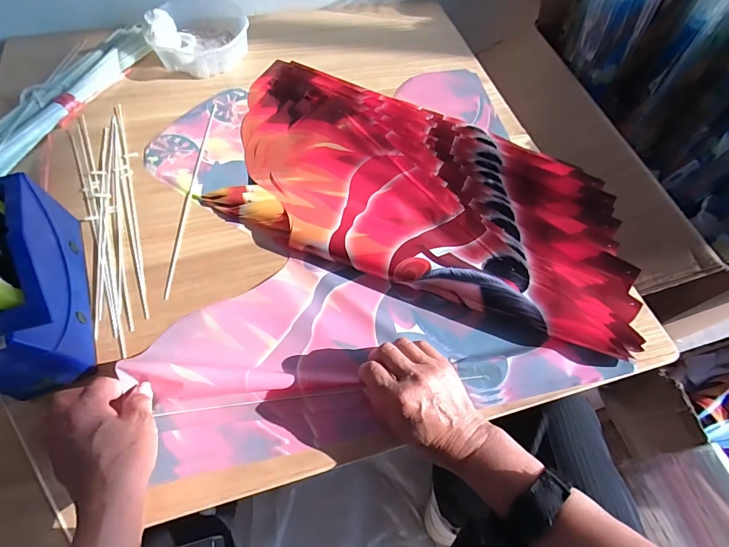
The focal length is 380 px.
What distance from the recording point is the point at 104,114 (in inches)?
22.23

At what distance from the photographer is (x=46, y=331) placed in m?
0.34

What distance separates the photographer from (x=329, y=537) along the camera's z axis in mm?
749

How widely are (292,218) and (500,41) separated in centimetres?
64.7

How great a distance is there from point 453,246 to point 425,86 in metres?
0.33

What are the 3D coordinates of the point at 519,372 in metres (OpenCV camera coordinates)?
(0.167, 0.107, 0.412)

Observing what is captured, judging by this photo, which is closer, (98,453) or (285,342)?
(98,453)

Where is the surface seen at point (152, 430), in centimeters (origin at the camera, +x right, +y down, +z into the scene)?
(-17.2, 12.8, 31.0)

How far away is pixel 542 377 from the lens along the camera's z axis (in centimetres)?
41.7

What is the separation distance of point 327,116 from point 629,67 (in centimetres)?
64.7

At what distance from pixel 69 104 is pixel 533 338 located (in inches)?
27.72

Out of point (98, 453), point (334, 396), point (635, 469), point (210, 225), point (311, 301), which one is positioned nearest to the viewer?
point (98, 453)

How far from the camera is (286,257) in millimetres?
465

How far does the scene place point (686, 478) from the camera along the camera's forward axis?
46.4 cm

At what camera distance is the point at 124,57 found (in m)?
0.61

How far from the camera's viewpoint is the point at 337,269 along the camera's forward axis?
1.515 ft

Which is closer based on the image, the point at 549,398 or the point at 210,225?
the point at 549,398

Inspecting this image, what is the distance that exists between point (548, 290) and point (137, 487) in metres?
0.42

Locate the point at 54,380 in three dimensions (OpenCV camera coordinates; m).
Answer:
(-0.290, 0.100, 0.358)

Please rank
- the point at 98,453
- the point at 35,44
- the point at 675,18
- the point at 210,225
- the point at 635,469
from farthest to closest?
the point at 675,18 > the point at 35,44 > the point at 635,469 > the point at 210,225 > the point at 98,453

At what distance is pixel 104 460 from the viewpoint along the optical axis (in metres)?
0.27

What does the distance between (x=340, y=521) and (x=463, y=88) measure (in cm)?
84.1

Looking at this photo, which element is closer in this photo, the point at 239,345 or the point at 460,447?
the point at 460,447
